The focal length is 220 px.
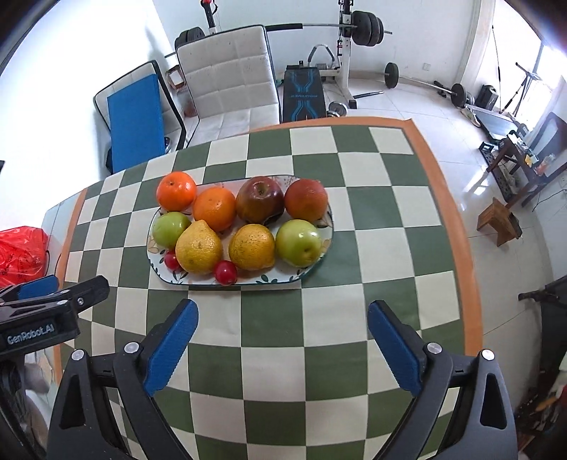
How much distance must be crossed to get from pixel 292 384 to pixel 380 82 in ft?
8.278

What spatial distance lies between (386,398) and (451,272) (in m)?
0.207

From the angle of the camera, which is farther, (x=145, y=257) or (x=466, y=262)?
(x=145, y=257)

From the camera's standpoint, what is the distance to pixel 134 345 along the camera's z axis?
2.68 inches

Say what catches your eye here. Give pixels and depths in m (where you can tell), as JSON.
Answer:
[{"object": "oval patterned plate", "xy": [248, 280], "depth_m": 0.263}, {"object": "dark red apple", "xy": [259, 199], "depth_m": 0.260}, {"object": "wooden stool", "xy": [498, 221]}]

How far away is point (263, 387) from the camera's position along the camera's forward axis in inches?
9.15

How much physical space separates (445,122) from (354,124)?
1.905m

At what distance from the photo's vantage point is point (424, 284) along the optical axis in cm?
25.7

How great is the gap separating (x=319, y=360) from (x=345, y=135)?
380 millimetres

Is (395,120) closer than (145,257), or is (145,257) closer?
(145,257)

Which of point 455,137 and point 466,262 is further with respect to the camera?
point 455,137

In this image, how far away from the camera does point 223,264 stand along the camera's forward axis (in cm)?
25.0

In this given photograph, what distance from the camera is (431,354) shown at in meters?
0.064

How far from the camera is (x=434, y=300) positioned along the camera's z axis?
9.68 inches

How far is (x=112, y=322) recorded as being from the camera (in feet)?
0.921

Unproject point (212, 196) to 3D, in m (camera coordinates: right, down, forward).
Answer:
(-0.093, -0.058, 0.277)

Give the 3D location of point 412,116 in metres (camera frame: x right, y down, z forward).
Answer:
(1.117, -1.058, 1.404)

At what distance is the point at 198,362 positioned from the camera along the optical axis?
25.0cm
